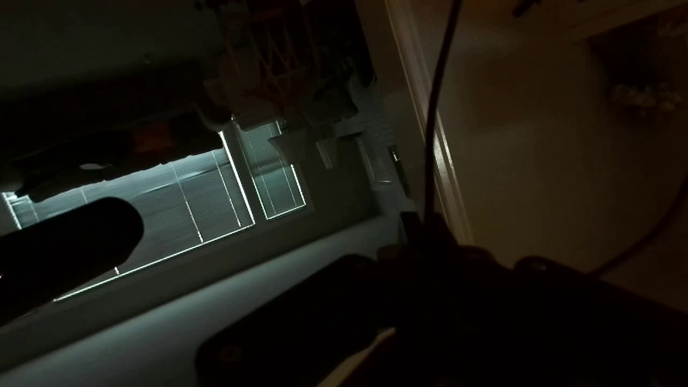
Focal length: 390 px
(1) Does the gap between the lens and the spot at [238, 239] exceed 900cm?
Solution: Nope.
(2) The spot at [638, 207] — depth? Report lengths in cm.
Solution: It's about 251.4cm away.
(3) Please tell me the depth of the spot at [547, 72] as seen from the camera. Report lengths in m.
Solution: I'd say 2.075m.
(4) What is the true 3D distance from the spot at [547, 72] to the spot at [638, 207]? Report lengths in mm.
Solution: I get 1165mm.
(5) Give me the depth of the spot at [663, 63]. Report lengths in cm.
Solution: The depth is 204.5cm.
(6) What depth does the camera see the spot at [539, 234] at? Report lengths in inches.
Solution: About 85.6in from the camera.
